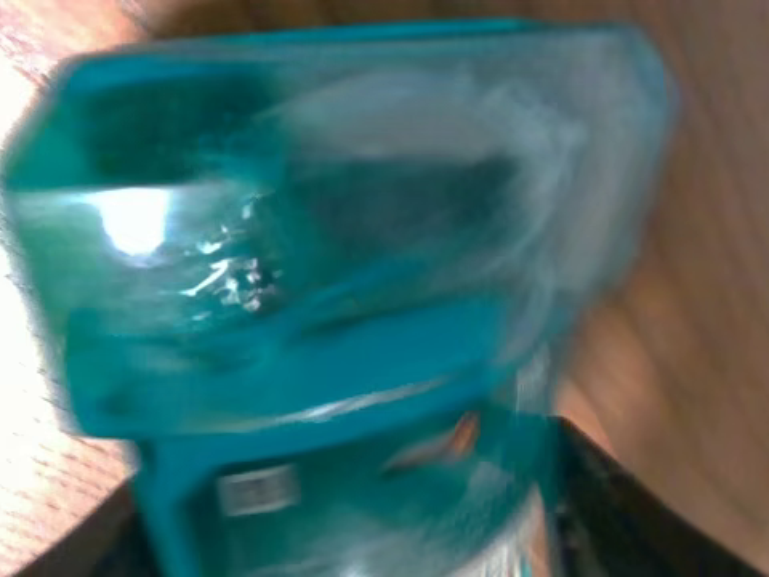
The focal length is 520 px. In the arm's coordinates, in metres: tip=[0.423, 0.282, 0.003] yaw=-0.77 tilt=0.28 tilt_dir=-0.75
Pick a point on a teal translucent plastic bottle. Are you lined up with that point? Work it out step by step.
Teal translucent plastic bottle: at (358, 447)
Where the gripper would land: (332, 438)
Gap right in the image ≈ -0.005 m, ignoring height (the point only appears right of the landing spot because of the viewpoint)
Gap up in the image ≈ 0.027 m
Image right, in the arm's axes = (cos(yaw), sin(yaw)) = (cos(-0.77), sin(-0.77)) = (0.718, -0.696)
Image up, in the arm's axes = (-sin(yaw), cos(yaw)) = (0.696, 0.718)
Move = gap right × image right + gap up × image up = -0.005 × (0.718, -0.696) + 0.027 × (0.696, 0.718) = (0.015, 0.023) m
Goal = tip + move = (0.423, 0.282) + (0.015, 0.023) = (0.438, 0.305) m
Length of the move = √(0.015² + 0.023²) = 0.027 m
Lined up (within 0.02 m)? 0.027 ≥ 0.02, so no
